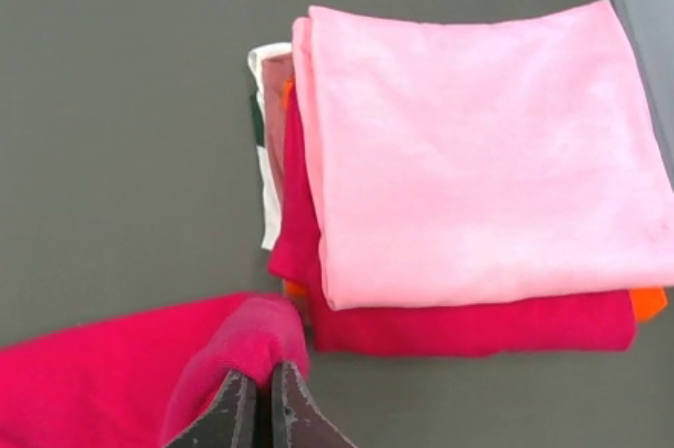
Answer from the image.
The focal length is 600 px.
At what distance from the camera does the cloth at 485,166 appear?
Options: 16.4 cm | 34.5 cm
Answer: 34.5 cm
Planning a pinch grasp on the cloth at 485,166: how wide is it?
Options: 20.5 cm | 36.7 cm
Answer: 20.5 cm
